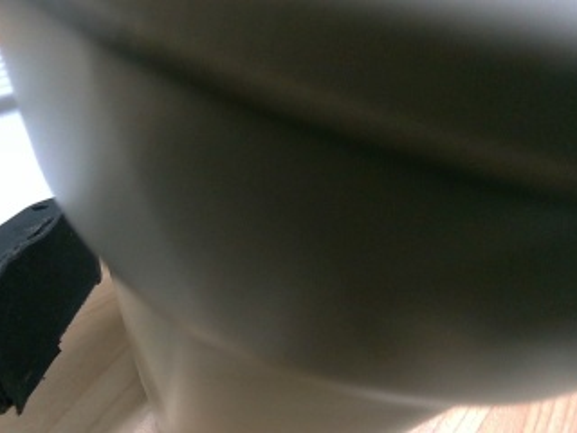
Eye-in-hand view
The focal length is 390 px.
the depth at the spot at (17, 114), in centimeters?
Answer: 19.4 cm
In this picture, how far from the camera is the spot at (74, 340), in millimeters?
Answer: 138 mm
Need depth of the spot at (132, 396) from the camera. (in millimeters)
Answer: 129 mm
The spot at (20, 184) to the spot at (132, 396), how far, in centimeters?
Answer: 10.4 cm
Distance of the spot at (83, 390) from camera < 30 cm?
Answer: Yep
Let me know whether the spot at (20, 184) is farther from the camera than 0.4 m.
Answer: Nope
